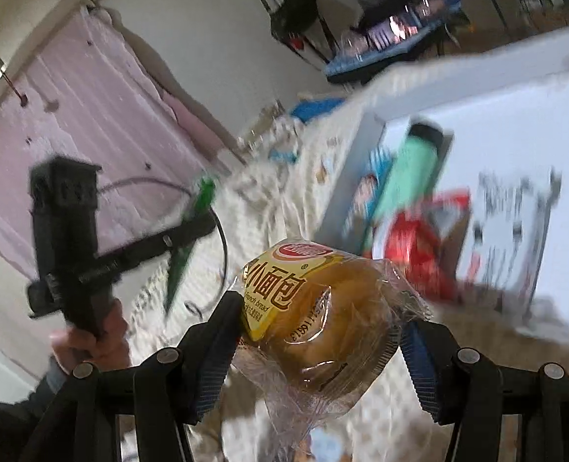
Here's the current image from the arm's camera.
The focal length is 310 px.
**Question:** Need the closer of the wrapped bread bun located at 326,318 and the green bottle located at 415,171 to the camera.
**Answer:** The wrapped bread bun.

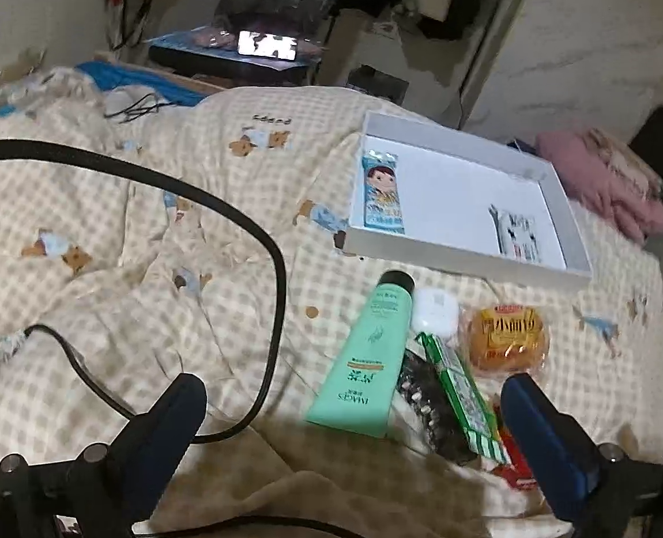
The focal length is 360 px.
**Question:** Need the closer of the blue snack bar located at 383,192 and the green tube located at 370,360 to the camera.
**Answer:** The green tube.

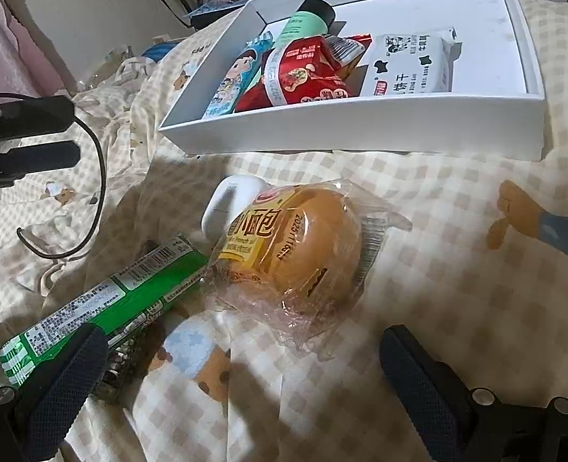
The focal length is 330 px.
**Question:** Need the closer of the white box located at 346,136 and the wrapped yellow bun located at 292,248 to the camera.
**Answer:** The wrapped yellow bun.

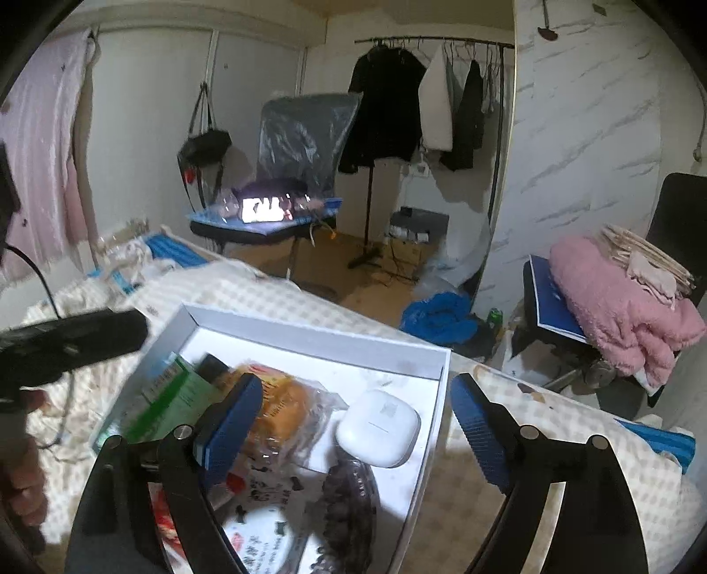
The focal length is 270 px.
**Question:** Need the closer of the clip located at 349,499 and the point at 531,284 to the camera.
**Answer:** The clip located at 349,499.

